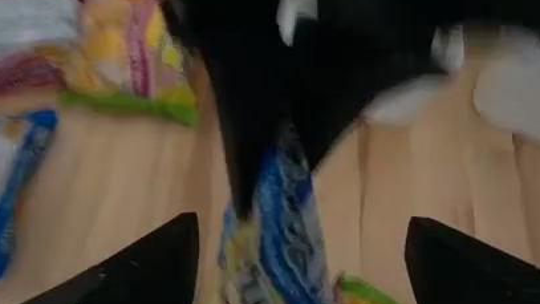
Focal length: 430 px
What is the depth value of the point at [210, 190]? 33.1 cm
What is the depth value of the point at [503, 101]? 37.3 cm
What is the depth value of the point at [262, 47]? 10.5 cm
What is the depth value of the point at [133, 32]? 35.1 cm
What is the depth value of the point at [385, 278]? 30.5 cm
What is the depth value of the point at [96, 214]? 31.5 cm
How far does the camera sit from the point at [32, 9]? 35.8 cm
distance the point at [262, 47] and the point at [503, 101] 33.9 cm
